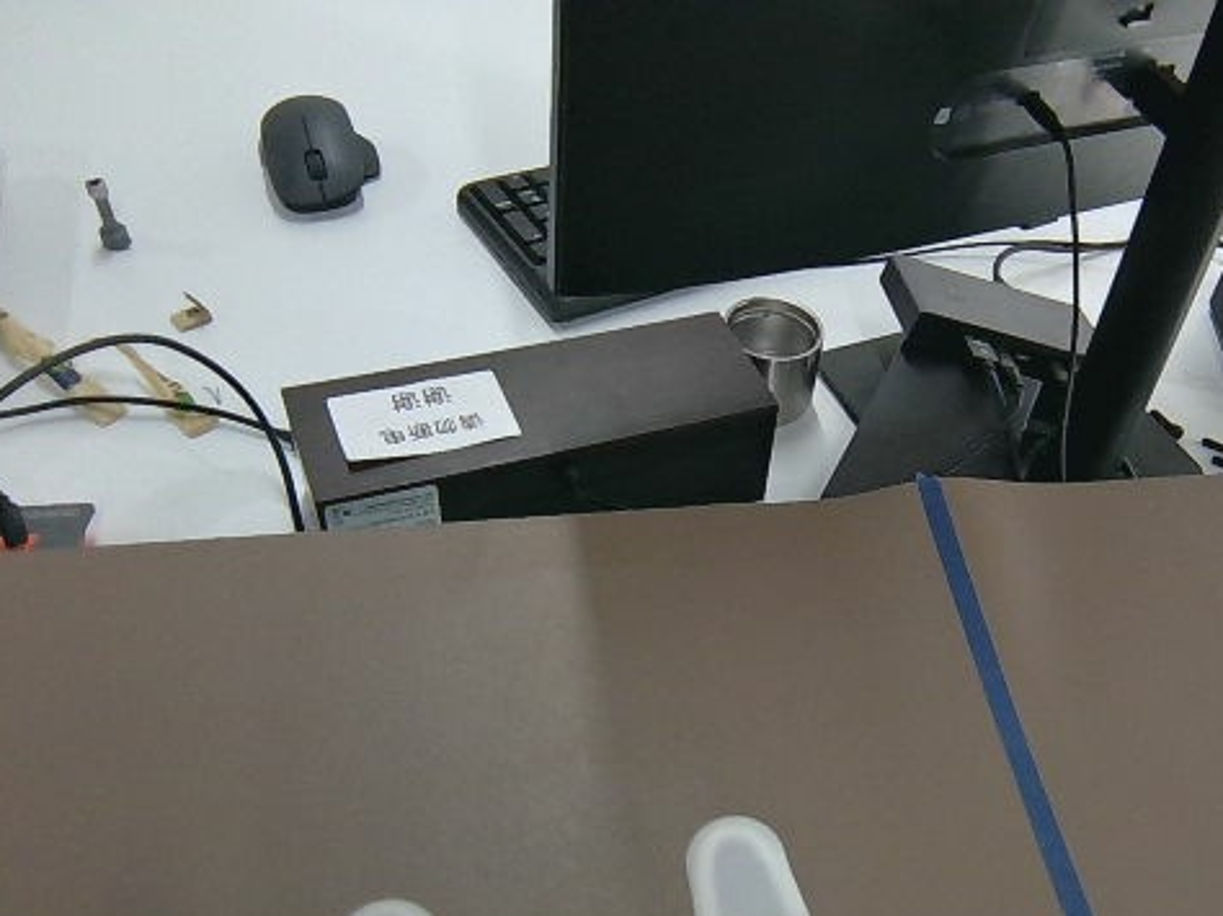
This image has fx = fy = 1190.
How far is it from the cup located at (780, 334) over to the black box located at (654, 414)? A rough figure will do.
It's about 125 mm.
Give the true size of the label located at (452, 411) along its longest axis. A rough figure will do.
80 mm end to end.
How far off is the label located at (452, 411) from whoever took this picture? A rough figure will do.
The camera is 570 mm from the label located at (452, 411).
